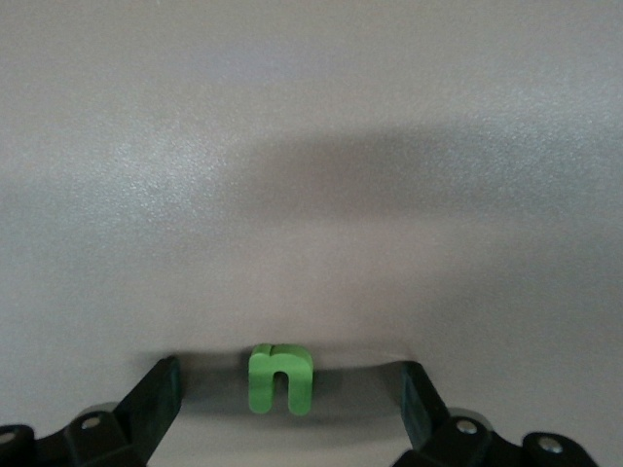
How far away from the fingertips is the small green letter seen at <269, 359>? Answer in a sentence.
The distance from the fingertips to the small green letter seen at <269, 359> is 34 mm.
